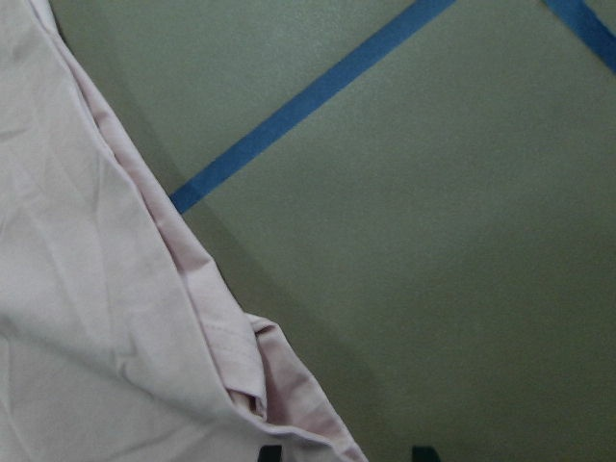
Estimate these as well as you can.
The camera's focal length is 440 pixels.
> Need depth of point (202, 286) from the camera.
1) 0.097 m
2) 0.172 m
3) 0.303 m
2)
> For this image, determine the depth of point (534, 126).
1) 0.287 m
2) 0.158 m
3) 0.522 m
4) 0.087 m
2)
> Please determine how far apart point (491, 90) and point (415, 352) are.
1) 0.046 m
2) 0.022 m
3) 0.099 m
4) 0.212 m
3)
